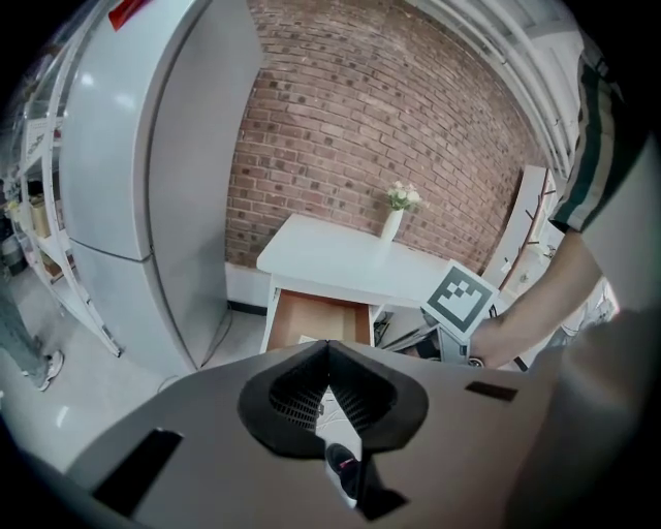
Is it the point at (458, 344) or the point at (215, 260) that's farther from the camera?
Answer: point at (215, 260)
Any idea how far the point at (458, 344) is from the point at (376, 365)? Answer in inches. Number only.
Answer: 4.9
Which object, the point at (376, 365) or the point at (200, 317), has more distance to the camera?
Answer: point at (200, 317)
